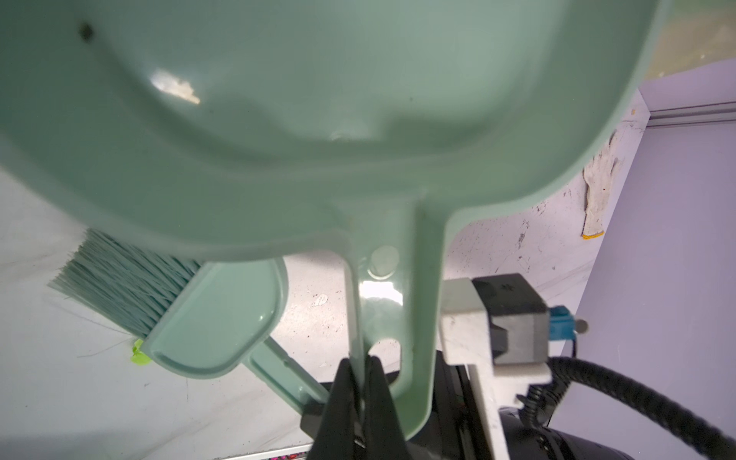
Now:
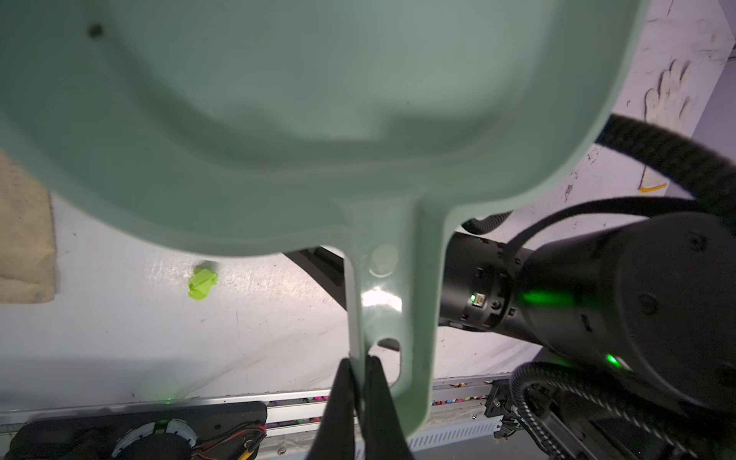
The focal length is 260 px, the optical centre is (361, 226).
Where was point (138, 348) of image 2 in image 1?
[64, 422]
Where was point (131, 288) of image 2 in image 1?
[62, 355]
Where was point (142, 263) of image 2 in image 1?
[79, 326]
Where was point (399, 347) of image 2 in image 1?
moved
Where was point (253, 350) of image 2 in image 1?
[203, 413]
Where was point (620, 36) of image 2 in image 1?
moved
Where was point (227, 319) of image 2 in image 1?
[174, 381]
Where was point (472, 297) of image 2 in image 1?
hidden
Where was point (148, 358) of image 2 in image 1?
[76, 433]
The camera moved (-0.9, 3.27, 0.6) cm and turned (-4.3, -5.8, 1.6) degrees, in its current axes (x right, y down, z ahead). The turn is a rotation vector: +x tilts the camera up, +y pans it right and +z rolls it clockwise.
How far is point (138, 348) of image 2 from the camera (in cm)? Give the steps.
Same point in image 1: (64, 422)
Lens distortion: small, but non-square pixels can throw off triangulation
Depth by eye ≈ 23.2 cm
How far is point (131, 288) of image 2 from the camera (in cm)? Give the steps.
Same point in image 1: (62, 355)
Lens distortion: small, but non-square pixels can throw off triangulation
Depth by eye ≈ 21.8 cm
